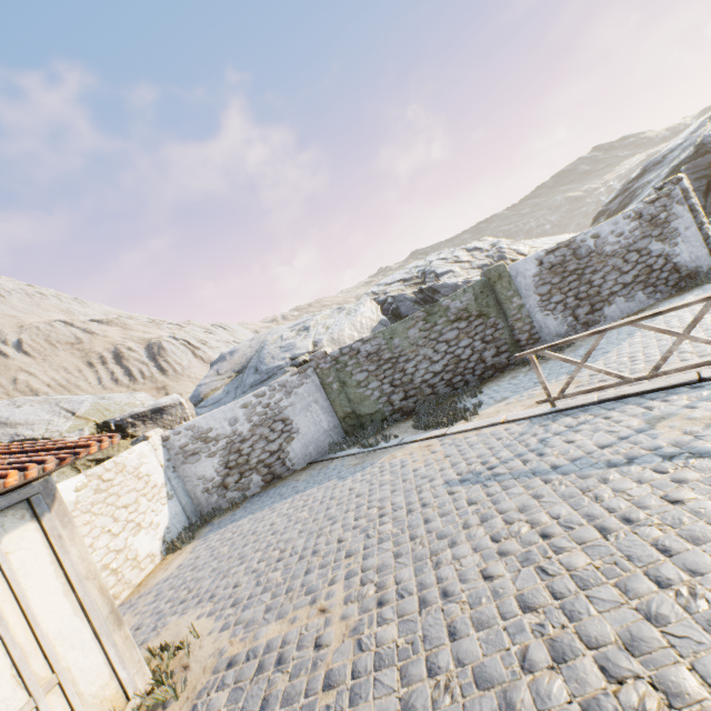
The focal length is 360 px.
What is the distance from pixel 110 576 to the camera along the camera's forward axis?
25.9 feet

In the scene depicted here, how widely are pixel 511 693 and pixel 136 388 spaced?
3766 centimetres

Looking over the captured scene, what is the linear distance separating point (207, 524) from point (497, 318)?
1089 cm

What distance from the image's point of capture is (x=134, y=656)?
4504mm

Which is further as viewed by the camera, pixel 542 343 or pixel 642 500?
pixel 542 343

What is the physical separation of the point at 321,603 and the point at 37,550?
3378mm

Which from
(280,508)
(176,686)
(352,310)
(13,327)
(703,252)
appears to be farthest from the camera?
(13,327)

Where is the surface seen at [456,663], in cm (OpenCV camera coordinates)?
(85, 259, 299)

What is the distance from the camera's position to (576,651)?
2.65 metres

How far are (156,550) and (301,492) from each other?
162 inches

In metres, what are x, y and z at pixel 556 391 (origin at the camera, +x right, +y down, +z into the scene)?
(4.38, 0.79, 7.76)

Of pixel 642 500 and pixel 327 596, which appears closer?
pixel 642 500

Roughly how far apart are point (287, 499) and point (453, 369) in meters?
6.41

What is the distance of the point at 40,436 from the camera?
429 inches

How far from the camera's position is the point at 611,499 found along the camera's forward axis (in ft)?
13.0

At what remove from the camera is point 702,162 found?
17141mm

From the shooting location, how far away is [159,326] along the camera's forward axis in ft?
160

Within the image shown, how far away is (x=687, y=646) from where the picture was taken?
2.37 meters

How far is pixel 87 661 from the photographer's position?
4.03 m

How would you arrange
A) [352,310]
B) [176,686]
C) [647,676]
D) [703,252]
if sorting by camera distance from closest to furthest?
[647,676], [176,686], [703,252], [352,310]

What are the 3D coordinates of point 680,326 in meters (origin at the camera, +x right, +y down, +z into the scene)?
(7.36, -0.67, 8.05)

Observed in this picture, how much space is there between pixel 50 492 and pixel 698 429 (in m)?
8.10

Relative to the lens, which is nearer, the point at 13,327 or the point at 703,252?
the point at 703,252
